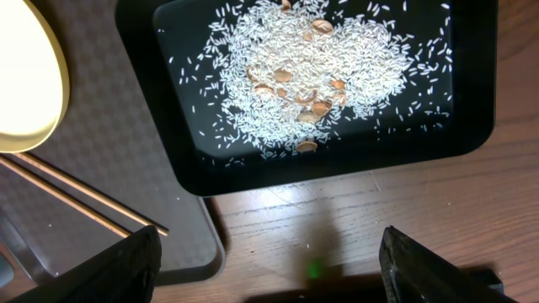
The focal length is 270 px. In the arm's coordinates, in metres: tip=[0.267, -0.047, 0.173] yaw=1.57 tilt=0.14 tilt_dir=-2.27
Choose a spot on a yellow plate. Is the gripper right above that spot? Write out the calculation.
Yellow plate: pixel (34, 77)
Going straight down, the gripper lands at: (288, 124)
Gap right in the image ~ -0.268 m
Gap up in the image ~ 0.041 m
Image right, in the arm's axes = (cos(yaw), sin(yaw)) = (cos(1.57), sin(1.57)) = (0.001, 1.000)
Image up, in the arm's axes = (-sin(yaw), cos(yaw)) = (-1.000, 0.001)
Move = gap right * image right + gap up * image up = -0.268 * (0.001, 1.000) + 0.041 * (-1.000, 0.001) = (-0.041, -0.268) m
New position = tip + move = (0.267, -0.047) + (-0.041, -0.268) = (0.226, -0.315) m
Length of the move = sqrt((-0.041)**2 + (-0.268)**2) = 0.271 m
Lined up (within 0.02 m)? 0.271 >= 0.02, so no
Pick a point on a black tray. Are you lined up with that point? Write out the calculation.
Black tray: pixel (360, 152)
Going straight down, the gripper lands at: (288, 124)
Gap right in the image ~ 0.069 m
Gap up in the image ~ -0.024 m
Image right, in the arm's axes = (cos(yaw), sin(yaw)) = (cos(1.57), sin(1.57)) = (0.001, 1.000)
Image up, in the arm's axes = (-sin(yaw), cos(yaw)) = (-1.000, 0.001)
Move = gap right * image right + gap up * image up = 0.069 * (0.001, 1.000) + (-0.024) * (-1.000, 0.001) = (0.024, 0.069) m
New position = tip + move = (0.267, -0.047) + (0.024, 0.069) = (0.291, 0.022) m
Length of the move = sqrt(0.024**2 + 0.069**2) = 0.073 m
Lined up (within 0.02 m)? 0.073 >= 0.02, so no
